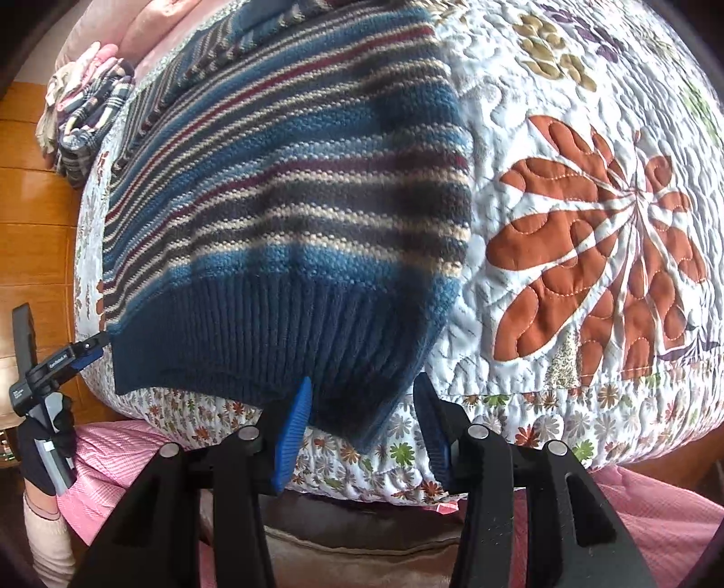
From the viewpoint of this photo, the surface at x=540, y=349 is 0.111 m away.
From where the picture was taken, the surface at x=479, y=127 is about 0.118 m away.
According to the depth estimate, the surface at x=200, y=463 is 0.063 m from the camera.
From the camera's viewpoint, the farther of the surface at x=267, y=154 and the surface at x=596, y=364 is the surface at x=267, y=154.
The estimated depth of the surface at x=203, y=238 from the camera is 0.188 m.
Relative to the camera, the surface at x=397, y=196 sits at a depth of 0.133 m.
